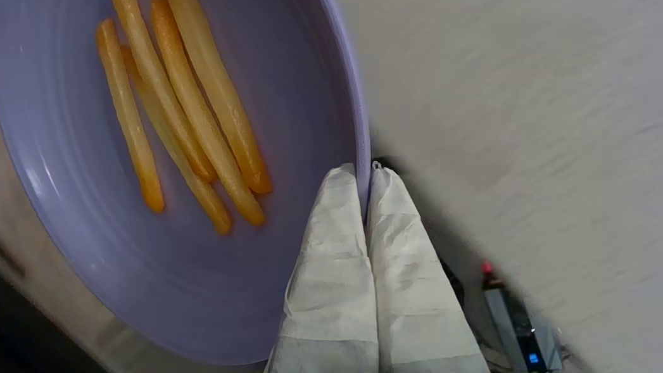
- Please report the distance between the lens and the plate at x=191, y=284.
- 19.4 cm
- dist the point at x=244, y=254 to the plate at x=191, y=284?
- 3.2 cm
- What depth would a depth sensor at the camera report for the point at x=209, y=117?
- 17.7 cm
- need distance the point at x=49, y=87 to the point at x=78, y=233
- 7.1 cm
- what's the real distance the point at x=165, y=108 to the point at x=204, y=148
- 2.5 cm
